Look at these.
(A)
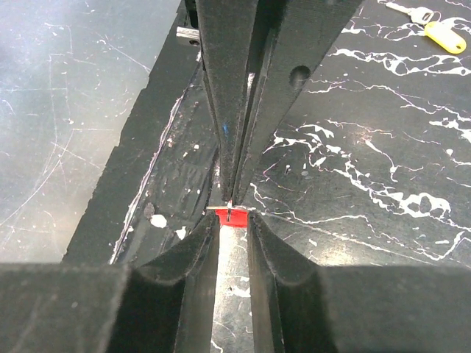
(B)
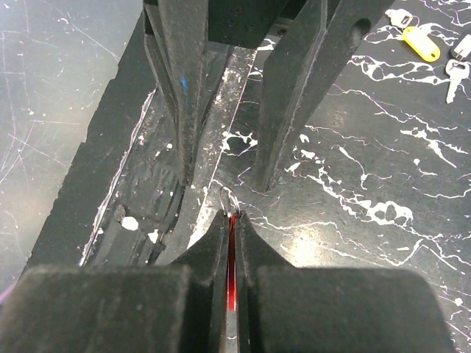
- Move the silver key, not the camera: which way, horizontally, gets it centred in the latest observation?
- Left
